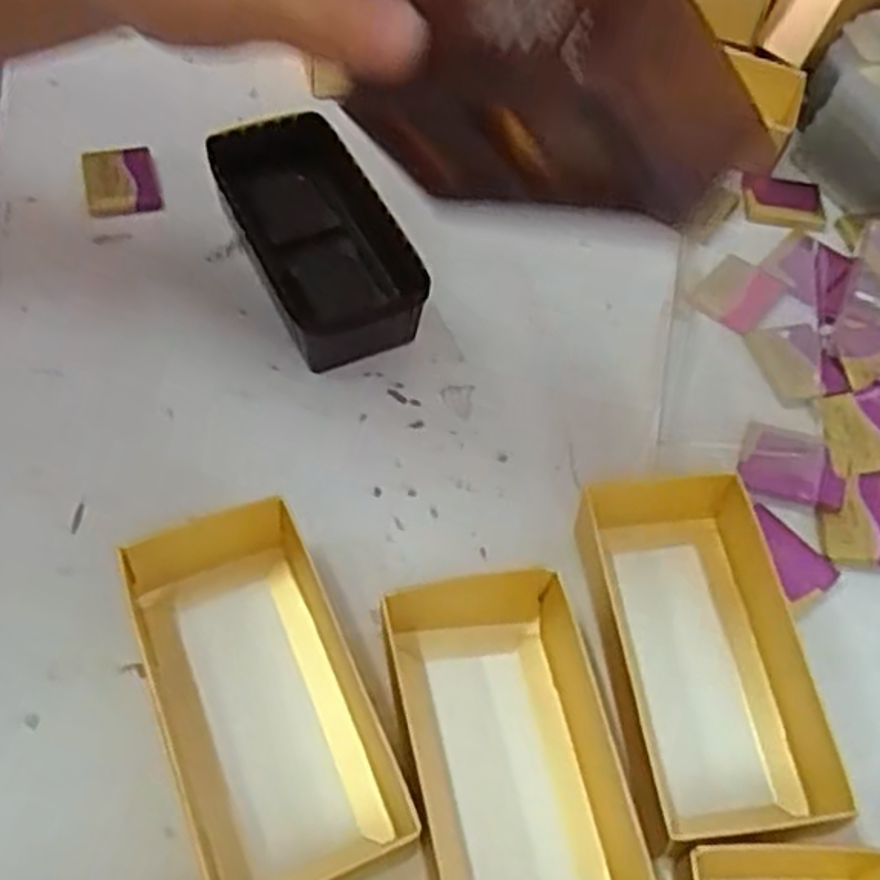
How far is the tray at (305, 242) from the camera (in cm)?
39.1
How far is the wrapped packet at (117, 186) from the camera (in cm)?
42.4
